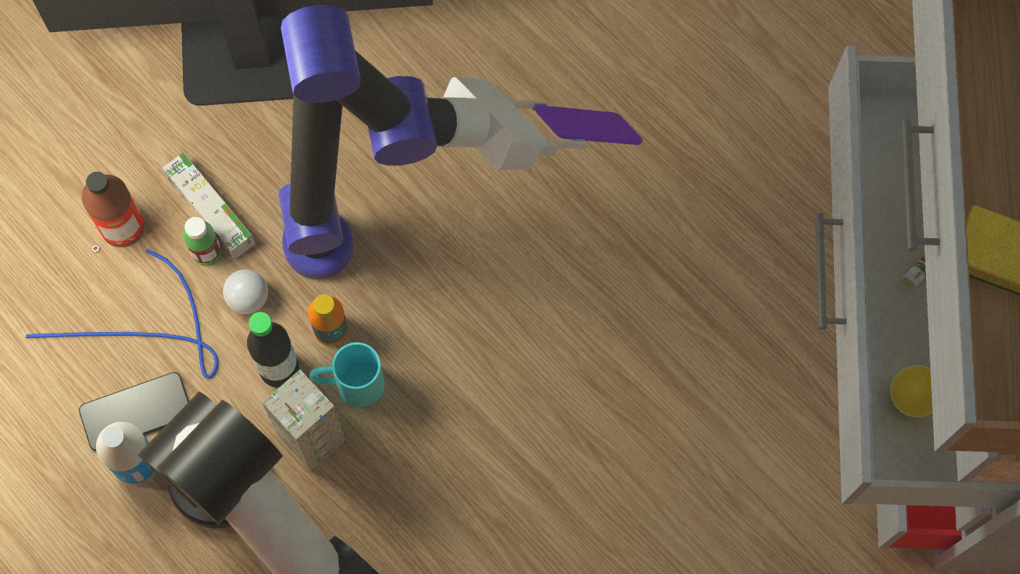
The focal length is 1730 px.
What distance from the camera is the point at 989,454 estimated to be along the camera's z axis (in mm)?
1942

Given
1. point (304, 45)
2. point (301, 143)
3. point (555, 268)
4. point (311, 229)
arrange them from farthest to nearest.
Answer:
point (555, 268) → point (311, 229) → point (301, 143) → point (304, 45)

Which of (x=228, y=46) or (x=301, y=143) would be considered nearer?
(x=301, y=143)

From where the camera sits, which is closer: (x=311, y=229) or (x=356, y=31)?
(x=311, y=229)

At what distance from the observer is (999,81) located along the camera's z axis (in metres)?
2.063

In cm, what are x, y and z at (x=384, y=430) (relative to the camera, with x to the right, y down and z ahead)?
(-18.6, 21.1, 256.1)

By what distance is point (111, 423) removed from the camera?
2551mm

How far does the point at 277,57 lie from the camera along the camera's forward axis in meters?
2.740

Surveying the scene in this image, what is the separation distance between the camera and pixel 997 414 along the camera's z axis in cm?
193.4

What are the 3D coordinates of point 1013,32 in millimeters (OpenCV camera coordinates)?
(606, -306, 2084)

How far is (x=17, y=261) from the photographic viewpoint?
263.7 centimetres

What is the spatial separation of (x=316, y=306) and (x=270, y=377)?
0.436 ft

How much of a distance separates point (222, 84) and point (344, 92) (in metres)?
0.719

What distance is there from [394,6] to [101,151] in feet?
1.677

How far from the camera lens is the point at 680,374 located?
102.11 inches

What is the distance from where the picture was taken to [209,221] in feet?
8.591

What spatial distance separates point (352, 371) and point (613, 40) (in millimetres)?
682
